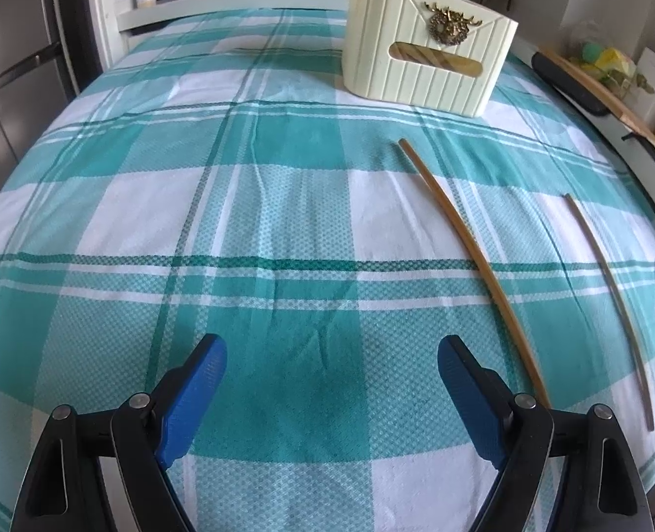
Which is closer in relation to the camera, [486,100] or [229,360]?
[229,360]

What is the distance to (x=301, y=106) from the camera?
246 mm

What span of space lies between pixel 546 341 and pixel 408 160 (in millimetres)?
160

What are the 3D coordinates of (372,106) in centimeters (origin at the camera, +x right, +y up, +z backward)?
(4.3, 15.1, -25.8)

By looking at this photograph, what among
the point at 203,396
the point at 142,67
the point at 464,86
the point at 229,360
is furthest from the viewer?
the point at 142,67

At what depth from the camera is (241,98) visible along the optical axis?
24.9 centimetres

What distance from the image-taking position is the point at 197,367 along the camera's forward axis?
0.090m

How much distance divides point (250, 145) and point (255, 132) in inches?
0.74

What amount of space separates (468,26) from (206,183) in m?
0.262

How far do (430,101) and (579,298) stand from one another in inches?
9.06

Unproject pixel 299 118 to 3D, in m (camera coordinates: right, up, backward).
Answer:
(-0.024, 0.123, -0.234)

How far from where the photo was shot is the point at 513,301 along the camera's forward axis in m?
0.156

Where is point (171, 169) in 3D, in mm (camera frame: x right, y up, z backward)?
(-112, 68, -189)

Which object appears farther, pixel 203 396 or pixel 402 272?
pixel 402 272

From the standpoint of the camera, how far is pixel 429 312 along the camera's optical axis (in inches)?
5.83

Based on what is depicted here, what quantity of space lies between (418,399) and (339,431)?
0.038 m

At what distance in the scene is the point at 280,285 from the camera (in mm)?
149

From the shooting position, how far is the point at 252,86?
0.864 feet

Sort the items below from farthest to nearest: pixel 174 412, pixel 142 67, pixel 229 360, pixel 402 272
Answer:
pixel 142 67, pixel 402 272, pixel 229 360, pixel 174 412

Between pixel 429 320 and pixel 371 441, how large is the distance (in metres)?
0.066

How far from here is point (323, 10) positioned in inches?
20.13

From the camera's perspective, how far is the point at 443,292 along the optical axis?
155 mm

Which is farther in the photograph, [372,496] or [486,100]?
[486,100]
